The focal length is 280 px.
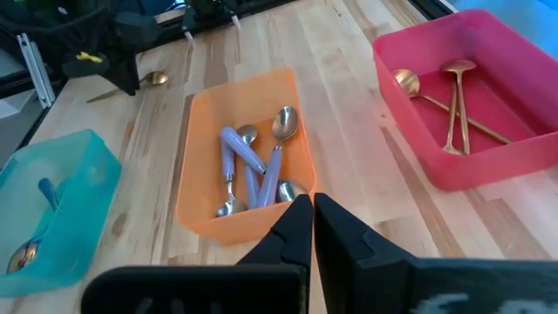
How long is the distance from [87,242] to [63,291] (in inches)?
2.09

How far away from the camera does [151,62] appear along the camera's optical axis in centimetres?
58.8

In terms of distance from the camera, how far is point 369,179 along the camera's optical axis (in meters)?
0.293

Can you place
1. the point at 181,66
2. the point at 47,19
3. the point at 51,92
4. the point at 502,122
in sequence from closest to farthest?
the point at 502,122, the point at 47,19, the point at 181,66, the point at 51,92

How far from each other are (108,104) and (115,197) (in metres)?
0.241

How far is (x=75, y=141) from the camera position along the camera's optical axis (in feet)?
1.217

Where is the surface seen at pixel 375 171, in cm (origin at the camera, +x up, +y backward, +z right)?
(-1.5, -29.7, 9.6)

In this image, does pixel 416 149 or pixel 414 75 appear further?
pixel 414 75

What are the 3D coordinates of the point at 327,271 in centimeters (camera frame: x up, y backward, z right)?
(-3.2, -8.0, 1.2)

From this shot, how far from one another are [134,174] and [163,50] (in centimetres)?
33.9

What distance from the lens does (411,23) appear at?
43.5 centimetres

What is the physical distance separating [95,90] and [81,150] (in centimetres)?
25.7

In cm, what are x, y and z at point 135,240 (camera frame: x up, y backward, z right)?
(-9.5, -32.2, -17.0)

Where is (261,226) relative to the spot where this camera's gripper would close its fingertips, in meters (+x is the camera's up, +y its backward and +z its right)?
(-0.043, -0.144, -0.030)

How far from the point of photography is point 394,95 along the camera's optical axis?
0.296 meters

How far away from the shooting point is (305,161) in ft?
1.074

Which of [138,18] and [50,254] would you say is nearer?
[50,254]

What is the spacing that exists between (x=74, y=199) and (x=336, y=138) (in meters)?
0.303

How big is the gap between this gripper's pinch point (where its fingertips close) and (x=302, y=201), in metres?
0.015

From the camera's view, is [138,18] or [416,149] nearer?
[416,149]

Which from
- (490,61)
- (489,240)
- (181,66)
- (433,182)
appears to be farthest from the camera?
(181,66)

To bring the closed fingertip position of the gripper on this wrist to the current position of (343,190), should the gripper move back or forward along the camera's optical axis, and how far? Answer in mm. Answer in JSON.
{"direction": "forward", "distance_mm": 184}

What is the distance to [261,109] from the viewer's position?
37.5cm

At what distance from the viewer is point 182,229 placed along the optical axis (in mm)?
315

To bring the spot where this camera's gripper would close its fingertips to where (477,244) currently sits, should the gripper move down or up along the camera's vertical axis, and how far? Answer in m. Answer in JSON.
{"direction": "down", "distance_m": 0.054}

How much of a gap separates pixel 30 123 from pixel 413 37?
697 mm

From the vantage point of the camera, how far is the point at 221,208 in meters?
0.300
